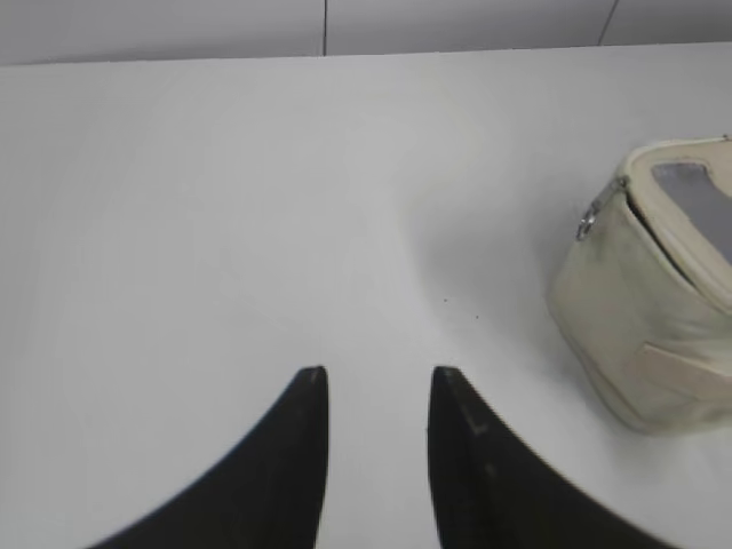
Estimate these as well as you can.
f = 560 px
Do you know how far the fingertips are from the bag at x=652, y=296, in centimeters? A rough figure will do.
27 centimeters from the fingertips.
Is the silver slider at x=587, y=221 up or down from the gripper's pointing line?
Go down.
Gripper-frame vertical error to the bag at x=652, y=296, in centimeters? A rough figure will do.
You'd move 7 centimeters down.
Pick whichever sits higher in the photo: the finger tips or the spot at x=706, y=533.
The finger tips are higher in the photo.
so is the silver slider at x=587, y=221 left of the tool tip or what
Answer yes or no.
No
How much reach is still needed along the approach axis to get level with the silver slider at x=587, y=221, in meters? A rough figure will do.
Approx. 0.26 meters.
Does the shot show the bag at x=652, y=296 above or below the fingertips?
In the shot, the bag at x=652, y=296 is above the fingertips.
